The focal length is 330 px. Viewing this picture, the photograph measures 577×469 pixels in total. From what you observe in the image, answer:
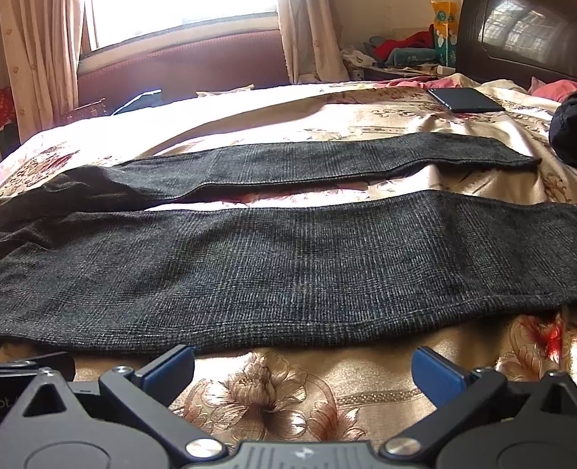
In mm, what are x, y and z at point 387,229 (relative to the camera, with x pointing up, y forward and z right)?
(5, 283, 85)

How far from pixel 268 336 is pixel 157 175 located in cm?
35.3

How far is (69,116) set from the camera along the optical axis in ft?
5.480

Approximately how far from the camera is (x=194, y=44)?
1899mm

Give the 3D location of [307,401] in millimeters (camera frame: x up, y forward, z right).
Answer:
(-86, 159, 9)

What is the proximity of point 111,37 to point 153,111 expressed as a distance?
5.603 feet

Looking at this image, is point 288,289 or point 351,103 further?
point 351,103

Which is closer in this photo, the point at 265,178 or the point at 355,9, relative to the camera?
the point at 265,178

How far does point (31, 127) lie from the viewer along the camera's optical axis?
5.692 ft

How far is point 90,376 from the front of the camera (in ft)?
0.597

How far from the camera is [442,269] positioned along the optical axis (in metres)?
0.226

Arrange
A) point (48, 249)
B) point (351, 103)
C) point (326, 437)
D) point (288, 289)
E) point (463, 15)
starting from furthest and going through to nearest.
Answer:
point (463, 15)
point (351, 103)
point (48, 249)
point (288, 289)
point (326, 437)

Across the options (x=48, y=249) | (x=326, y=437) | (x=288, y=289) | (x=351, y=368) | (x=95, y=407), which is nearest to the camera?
(x=95, y=407)

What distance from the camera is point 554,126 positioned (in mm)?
395

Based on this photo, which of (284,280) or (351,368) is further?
(284,280)

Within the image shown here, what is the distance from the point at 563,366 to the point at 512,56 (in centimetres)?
129.5

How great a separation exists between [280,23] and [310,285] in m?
2.079

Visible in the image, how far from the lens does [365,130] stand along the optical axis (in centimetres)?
54.0

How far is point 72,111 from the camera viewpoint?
1729mm

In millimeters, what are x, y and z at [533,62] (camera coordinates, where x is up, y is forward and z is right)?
(647, 851, 851)

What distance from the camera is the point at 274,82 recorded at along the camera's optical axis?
2.007 metres

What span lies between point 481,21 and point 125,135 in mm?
1434

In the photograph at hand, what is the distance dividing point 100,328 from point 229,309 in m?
0.101
